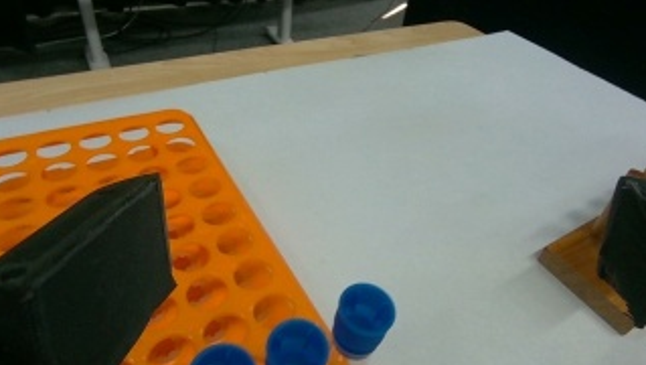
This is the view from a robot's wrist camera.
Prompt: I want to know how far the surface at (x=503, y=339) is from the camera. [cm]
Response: 25.3

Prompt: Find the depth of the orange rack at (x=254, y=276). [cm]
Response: 21.6

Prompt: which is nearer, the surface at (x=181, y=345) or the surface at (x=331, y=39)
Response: surface at (x=181, y=345)

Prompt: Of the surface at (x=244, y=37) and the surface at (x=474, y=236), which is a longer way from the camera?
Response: surface at (x=244, y=37)

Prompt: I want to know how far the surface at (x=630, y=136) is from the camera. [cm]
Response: 44.8

